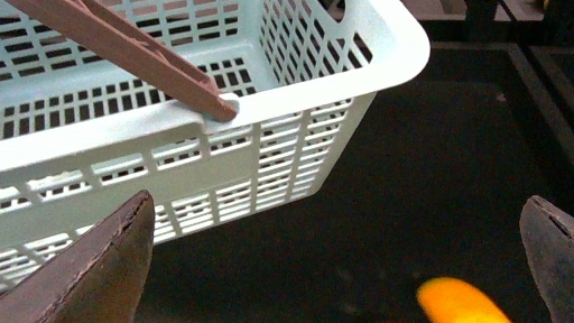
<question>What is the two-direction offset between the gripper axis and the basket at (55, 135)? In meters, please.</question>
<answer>left 0.109 m, down 0.031 m</answer>
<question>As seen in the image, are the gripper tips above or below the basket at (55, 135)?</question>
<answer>below</answer>
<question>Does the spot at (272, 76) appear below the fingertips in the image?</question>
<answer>no</answer>
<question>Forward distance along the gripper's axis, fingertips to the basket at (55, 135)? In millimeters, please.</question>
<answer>approximately 77 mm</answer>
